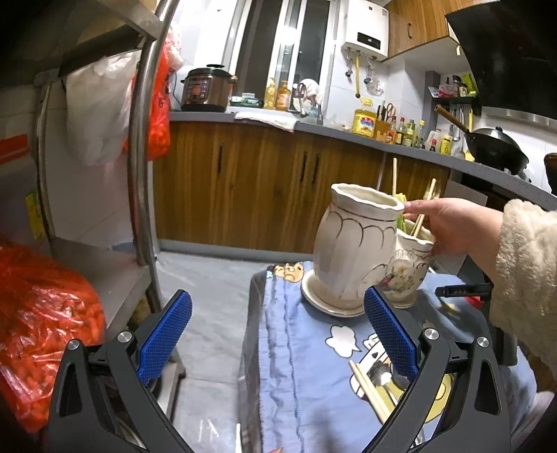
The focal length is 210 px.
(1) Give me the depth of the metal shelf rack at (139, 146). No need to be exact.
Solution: About 26 cm.
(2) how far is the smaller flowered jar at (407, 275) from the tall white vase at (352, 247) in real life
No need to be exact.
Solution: About 10 cm.
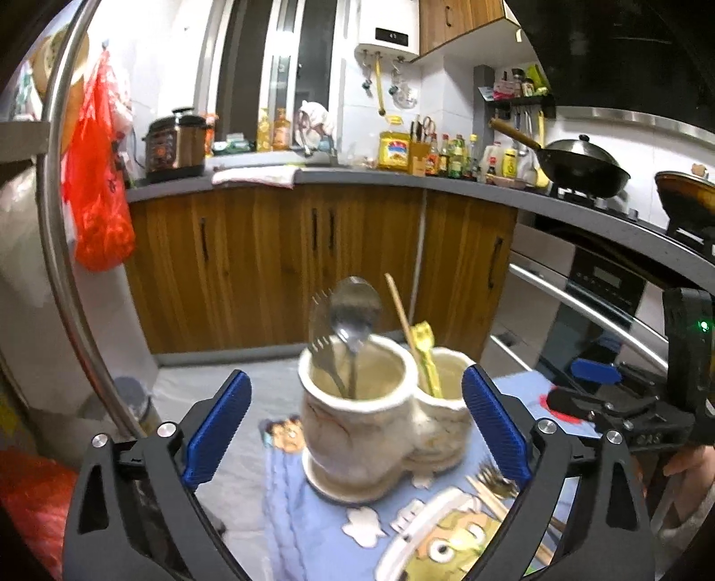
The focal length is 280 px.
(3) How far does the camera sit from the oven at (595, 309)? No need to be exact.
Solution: About 41 cm.
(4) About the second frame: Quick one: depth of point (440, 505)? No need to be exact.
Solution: About 21 cm.
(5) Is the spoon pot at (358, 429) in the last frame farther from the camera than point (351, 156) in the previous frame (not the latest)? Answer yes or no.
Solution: No.
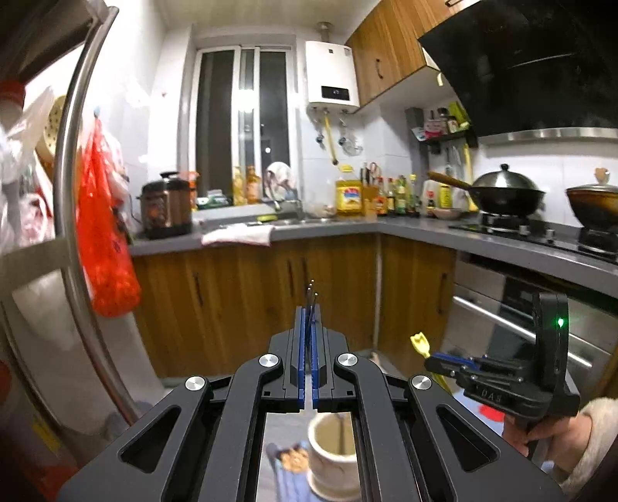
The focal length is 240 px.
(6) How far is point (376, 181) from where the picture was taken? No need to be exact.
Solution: About 140 cm.
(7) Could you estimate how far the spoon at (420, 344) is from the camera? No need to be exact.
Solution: About 24 cm.
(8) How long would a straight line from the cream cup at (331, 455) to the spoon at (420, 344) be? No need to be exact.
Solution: About 16 cm.
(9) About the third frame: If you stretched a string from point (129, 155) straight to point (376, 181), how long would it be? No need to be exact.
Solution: About 144 cm.
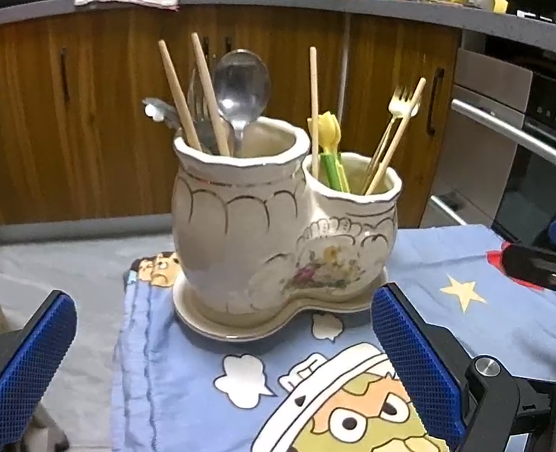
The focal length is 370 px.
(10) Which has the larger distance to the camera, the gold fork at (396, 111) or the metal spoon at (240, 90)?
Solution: The gold fork.
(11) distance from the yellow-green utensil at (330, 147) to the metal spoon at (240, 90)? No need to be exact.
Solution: About 9 cm.
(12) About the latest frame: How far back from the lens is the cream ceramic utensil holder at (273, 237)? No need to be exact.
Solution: About 22 cm.
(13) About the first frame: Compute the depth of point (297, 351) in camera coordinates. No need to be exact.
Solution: About 19 cm.
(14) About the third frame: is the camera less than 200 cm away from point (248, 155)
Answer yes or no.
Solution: Yes.
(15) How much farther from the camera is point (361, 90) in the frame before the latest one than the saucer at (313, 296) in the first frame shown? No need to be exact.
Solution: 103 cm.
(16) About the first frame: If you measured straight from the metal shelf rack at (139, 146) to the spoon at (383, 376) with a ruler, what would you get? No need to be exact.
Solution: About 44 cm.
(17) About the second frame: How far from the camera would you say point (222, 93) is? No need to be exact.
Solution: About 113 cm.
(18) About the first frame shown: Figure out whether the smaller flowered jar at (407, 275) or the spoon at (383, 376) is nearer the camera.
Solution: The spoon.
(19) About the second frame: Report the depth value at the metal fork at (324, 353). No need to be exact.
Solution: About 21 cm.
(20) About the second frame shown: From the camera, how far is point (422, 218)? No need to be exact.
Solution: About 106 cm.
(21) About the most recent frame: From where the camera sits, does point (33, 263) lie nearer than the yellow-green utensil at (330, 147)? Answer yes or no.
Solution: No.
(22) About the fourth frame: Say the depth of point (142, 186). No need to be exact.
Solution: About 109 cm.
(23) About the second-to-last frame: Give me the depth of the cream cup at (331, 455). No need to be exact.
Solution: About 18 cm.
